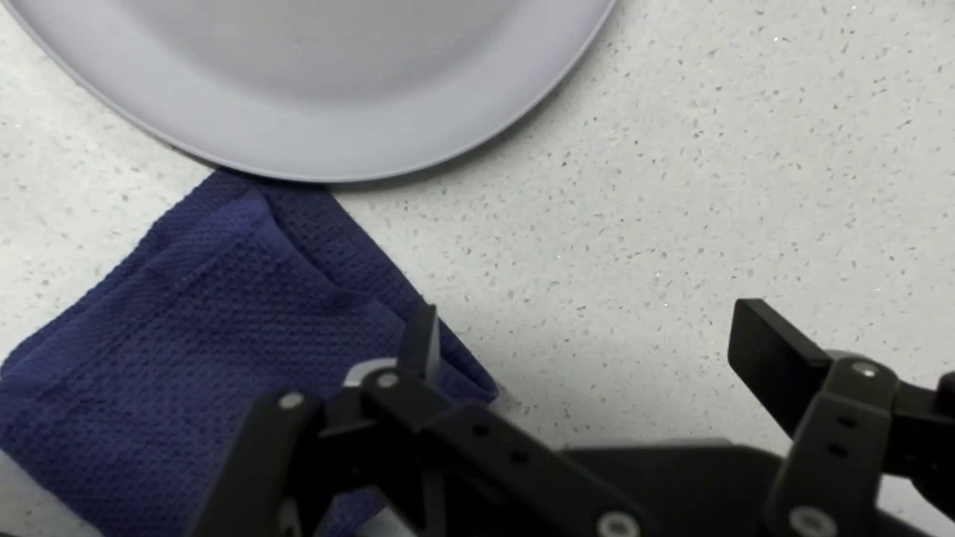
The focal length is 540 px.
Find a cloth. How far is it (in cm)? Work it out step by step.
Position in the image: (187, 365)
Endpoints: (43, 486), (353, 221)
Size in pixels = √((353 − 43)² + (486 − 221)²) = 408 px
Physical size ≈ 18.4 cm
Depth = focal length × physical size / size in pixels = 540 × 18.4 / 408 = 24.4 cm
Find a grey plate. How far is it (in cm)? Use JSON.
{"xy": [336, 127], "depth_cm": 23.6}
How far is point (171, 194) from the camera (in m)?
0.244
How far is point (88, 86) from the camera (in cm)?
21.3
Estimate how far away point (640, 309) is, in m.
0.283
